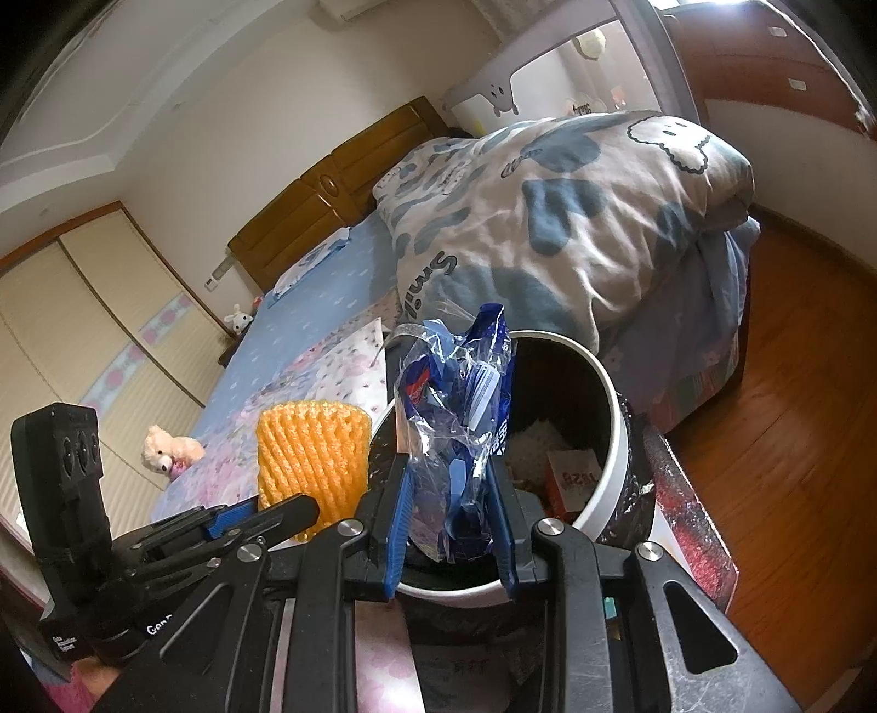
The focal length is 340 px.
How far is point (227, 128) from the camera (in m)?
1.54
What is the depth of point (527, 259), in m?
0.35
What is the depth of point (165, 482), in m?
1.37
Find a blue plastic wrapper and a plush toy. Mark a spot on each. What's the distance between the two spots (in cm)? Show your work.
Blue plastic wrapper: pixel (455, 379), depth ≈ 12.2 cm
Plush toy: pixel (165, 454), depth ≈ 64.3 cm
Offset across the image ≈ 76.3 cm
Depth offset = 64.3 - 12.2 = 52.1 cm
Total distance = √(offset across the image² + depth offset²) = √(76.3² + 52.1²) = 92.4 cm
